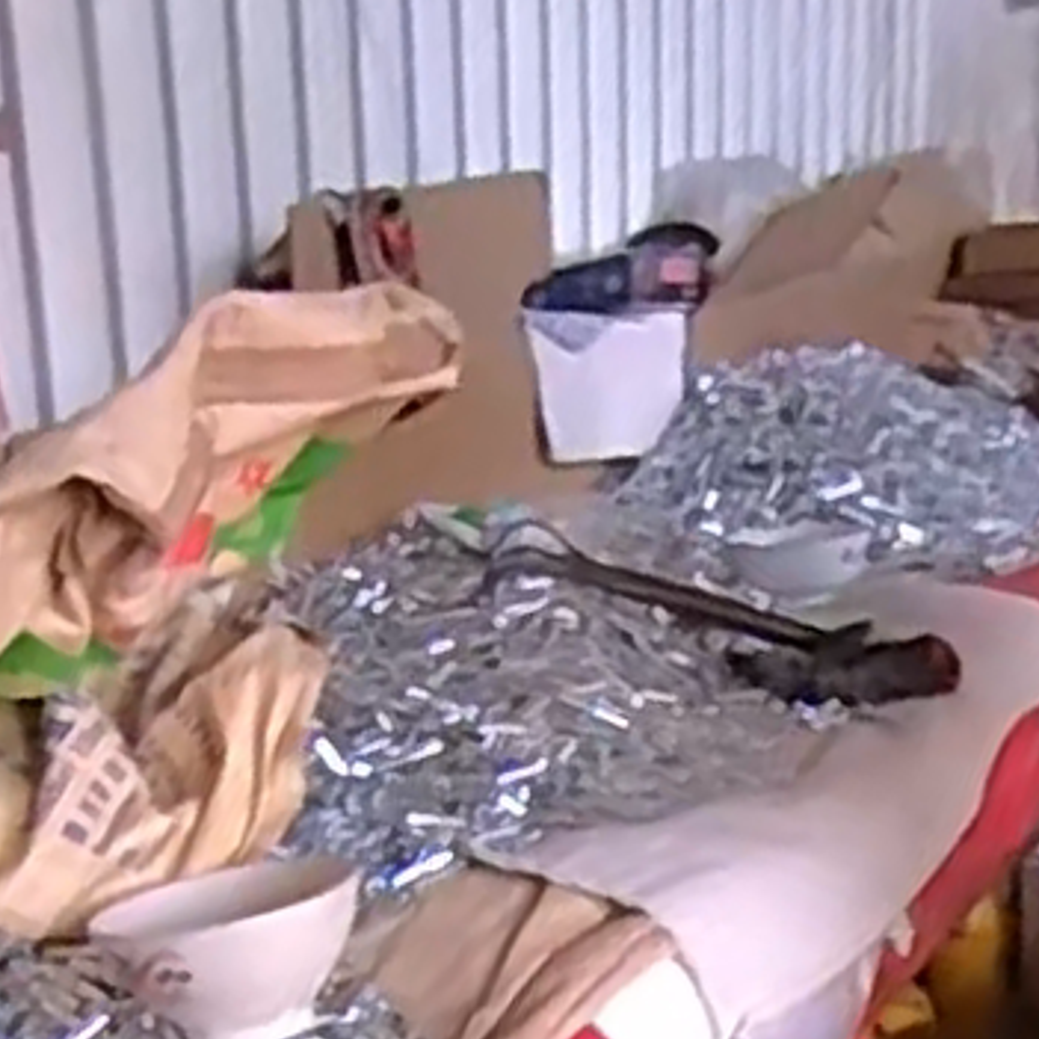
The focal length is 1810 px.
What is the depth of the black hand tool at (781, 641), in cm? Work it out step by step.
Opposite edges: (488, 577), (955, 688)
Actual size across the view: about 39.6 cm
Size in the image = sqrt((955 - 488)^2 + (688 - 577)^2) = 480 px
Distance = focal length * actual size / size in the image = 1810 * 39.6 / 480 = 149.3 cm
